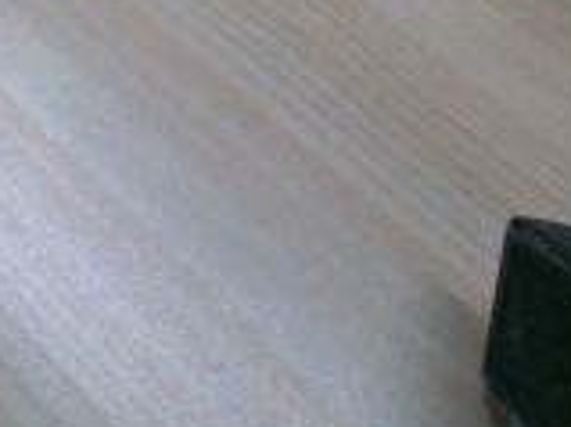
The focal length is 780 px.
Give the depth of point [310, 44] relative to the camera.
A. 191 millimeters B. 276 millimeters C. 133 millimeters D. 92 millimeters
C
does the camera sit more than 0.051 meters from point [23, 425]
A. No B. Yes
B
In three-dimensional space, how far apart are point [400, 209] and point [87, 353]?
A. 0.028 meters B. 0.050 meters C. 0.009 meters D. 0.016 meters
B
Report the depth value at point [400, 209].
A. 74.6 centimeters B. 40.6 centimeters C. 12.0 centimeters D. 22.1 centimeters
C
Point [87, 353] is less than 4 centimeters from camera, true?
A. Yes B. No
B
